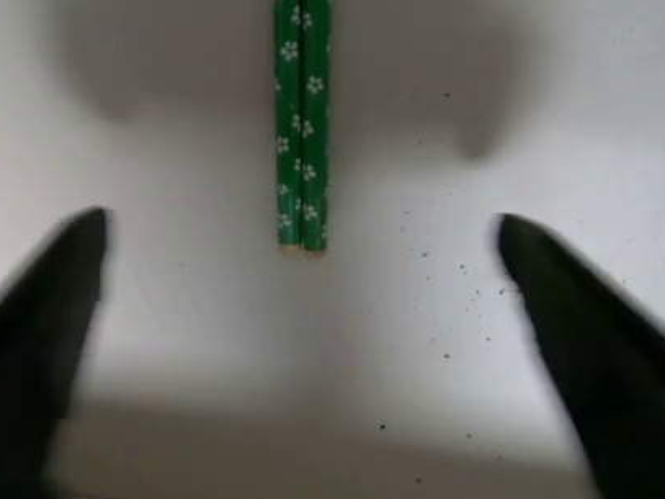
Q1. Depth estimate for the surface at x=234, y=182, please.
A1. ~163 millimeters

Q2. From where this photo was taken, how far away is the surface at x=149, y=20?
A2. ~140 millimeters

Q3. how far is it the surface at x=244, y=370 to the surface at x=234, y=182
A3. ~70 millimeters

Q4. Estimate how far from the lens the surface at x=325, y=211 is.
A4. ~162 millimeters

